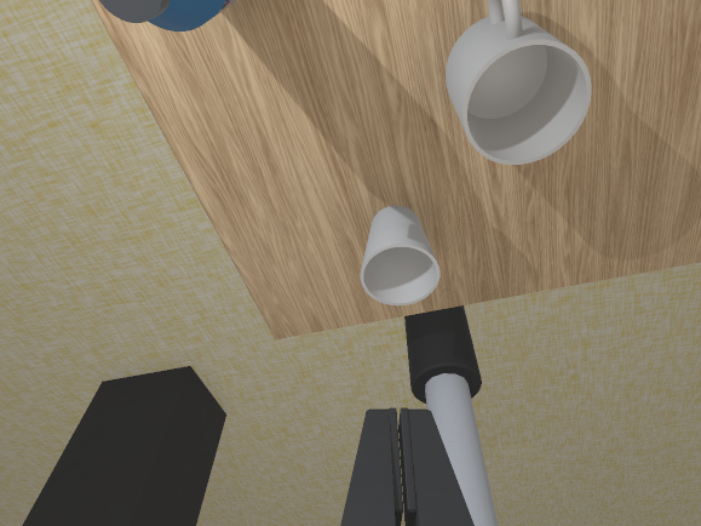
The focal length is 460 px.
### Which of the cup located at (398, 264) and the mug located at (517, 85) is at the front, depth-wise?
mug

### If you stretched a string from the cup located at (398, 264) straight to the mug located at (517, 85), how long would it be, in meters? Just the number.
0.19

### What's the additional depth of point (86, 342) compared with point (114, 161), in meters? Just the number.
0.39

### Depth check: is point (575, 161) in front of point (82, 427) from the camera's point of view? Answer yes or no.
yes

